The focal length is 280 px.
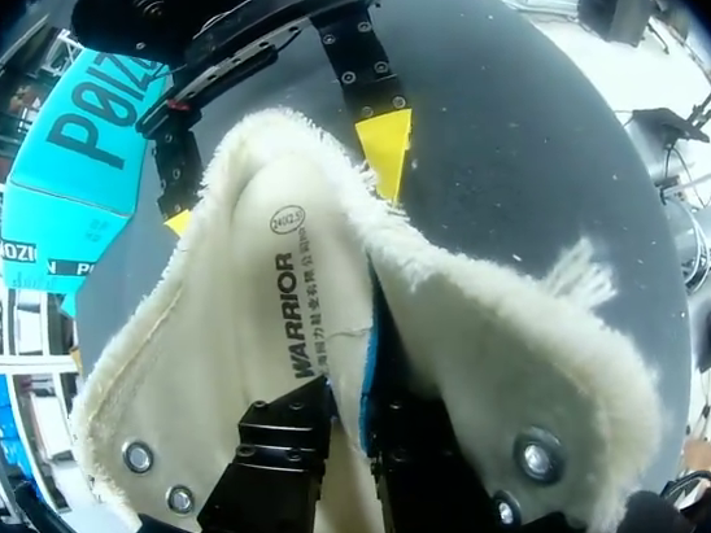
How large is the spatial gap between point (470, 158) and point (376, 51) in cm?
6.4

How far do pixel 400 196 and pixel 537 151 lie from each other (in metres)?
0.074

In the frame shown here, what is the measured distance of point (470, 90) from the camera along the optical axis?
117 millimetres

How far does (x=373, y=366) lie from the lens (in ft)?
0.290

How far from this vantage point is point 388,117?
0.275 ft

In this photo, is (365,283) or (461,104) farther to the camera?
(461,104)

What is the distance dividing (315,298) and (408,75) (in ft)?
0.445

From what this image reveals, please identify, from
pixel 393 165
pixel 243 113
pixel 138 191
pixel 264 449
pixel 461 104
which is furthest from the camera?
pixel 138 191

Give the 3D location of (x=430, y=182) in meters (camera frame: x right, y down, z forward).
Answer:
(0.034, -0.039, 0.118)

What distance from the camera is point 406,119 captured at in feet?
0.273

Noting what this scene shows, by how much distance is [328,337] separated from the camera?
9.5 cm

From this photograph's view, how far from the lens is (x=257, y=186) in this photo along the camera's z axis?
0.108 m

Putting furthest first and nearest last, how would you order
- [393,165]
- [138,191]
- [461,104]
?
1. [138,191]
2. [461,104]
3. [393,165]

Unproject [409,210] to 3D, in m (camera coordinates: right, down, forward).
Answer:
(0.024, -0.025, 0.120)

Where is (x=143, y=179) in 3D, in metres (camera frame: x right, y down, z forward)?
(-0.218, -0.095, 0.211)

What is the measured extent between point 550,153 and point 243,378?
0.169 meters

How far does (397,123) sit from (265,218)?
62 mm

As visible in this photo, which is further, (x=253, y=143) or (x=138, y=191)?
(x=138, y=191)

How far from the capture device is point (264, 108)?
0.534 ft

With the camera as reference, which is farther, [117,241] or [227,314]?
[117,241]

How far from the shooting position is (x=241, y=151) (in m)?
0.101

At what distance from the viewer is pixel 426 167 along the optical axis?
0.393 feet

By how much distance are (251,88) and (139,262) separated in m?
0.177
